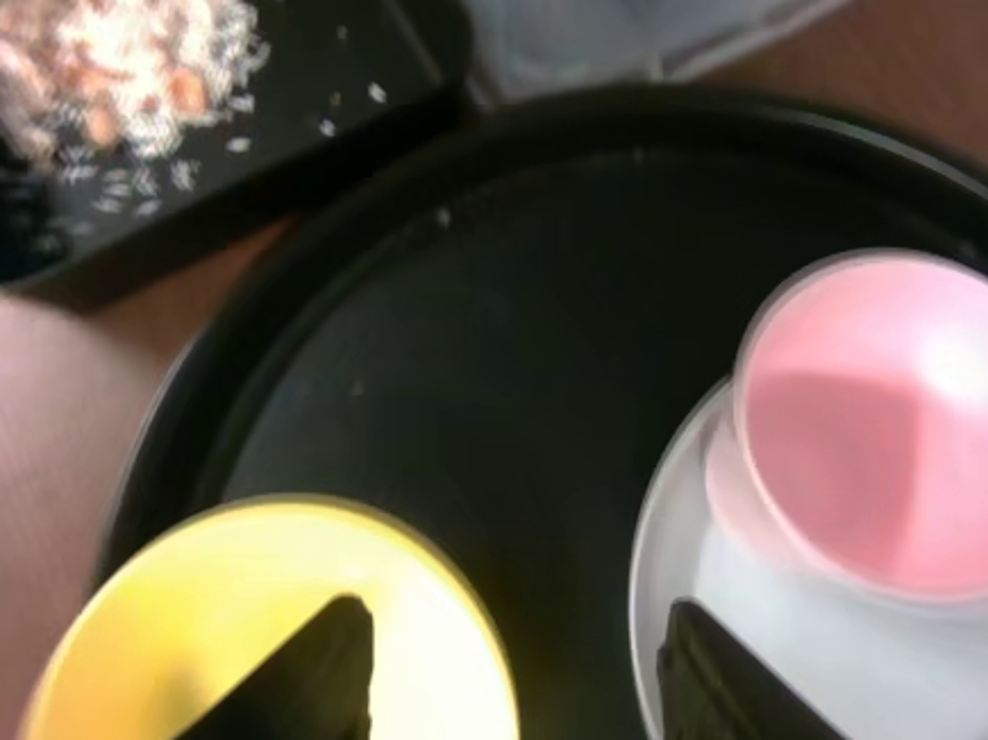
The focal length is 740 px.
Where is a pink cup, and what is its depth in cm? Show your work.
Location: (964, 405)
Edges: (864, 587), (969, 272)
Span in pixels = √((969 - 864)² + (587 - 272)²) = 332 px
Real span ≈ 7.9 cm
Distance = focal length × real span / span in pixels = 740 × 7.9 / 332 = 17.6 cm
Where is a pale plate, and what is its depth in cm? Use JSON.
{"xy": [950, 686], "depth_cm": 23.7}
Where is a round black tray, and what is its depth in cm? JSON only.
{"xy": [455, 364], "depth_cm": 27.1}
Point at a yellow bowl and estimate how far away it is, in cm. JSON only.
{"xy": [223, 586], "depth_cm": 21.8}
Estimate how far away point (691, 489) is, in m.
0.250
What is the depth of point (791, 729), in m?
0.061
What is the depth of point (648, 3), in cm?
29.8
